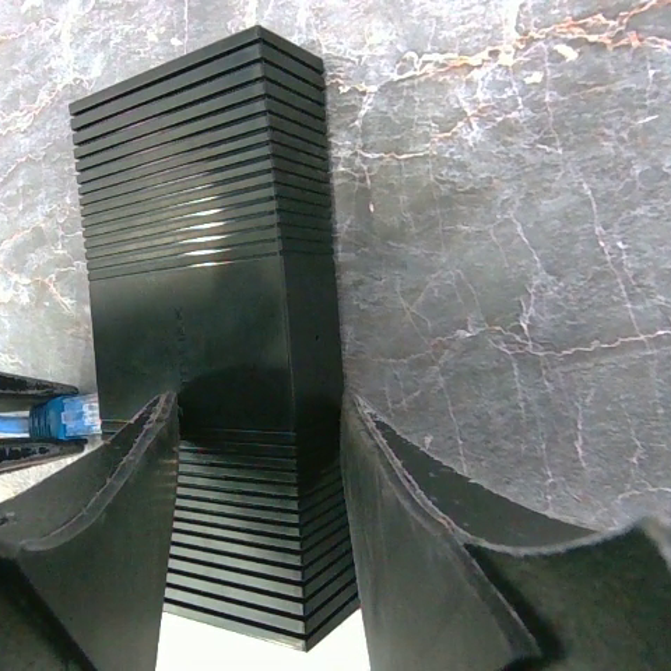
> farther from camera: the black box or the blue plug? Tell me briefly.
The blue plug is farther.
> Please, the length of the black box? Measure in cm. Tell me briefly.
It measures roughly 14.0 cm.
